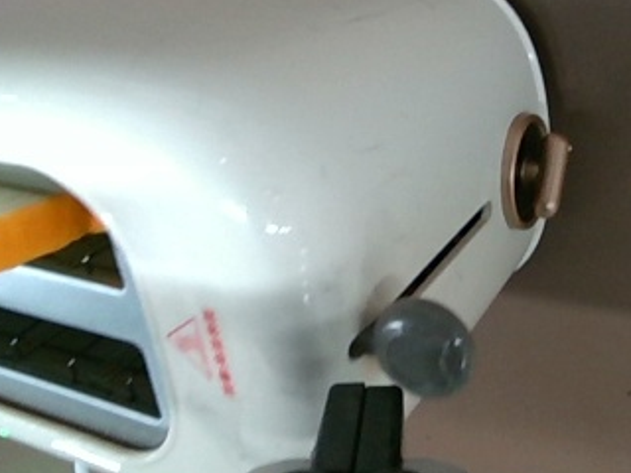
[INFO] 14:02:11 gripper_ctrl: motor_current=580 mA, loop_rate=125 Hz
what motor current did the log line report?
The log reports a motor current of 580 mA.
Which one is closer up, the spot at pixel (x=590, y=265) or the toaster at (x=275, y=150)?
The toaster at (x=275, y=150).
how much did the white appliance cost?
Can't tell the price from the photo.
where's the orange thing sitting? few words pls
in one of the toaster's slots
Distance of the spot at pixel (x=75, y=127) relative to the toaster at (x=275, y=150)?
5 cm.
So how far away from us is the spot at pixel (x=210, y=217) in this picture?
17 cm.
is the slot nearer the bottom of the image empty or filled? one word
Empty
